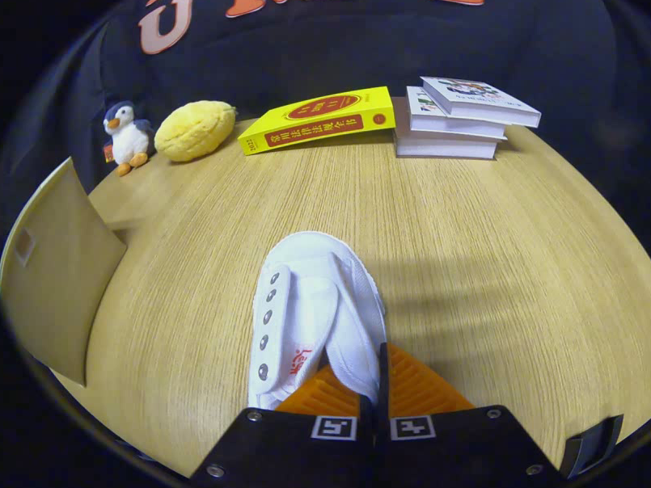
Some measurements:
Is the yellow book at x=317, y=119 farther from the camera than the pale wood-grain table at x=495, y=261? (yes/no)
yes
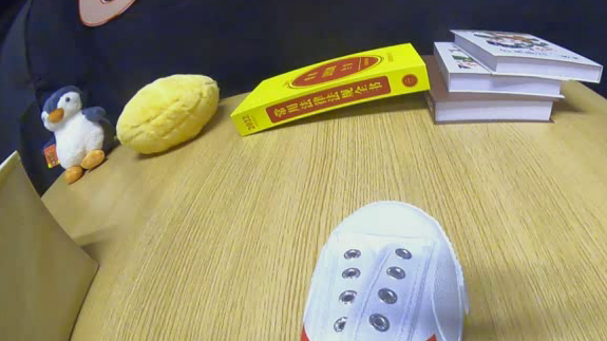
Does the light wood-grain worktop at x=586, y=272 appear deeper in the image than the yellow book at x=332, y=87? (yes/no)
no
